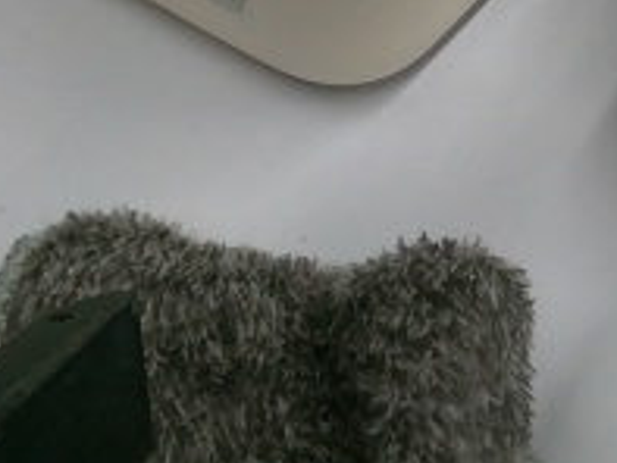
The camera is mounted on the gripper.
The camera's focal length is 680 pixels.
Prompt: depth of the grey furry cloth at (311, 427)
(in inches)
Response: 5.5

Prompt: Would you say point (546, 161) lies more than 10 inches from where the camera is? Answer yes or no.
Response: no

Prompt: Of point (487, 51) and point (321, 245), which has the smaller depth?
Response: point (321, 245)

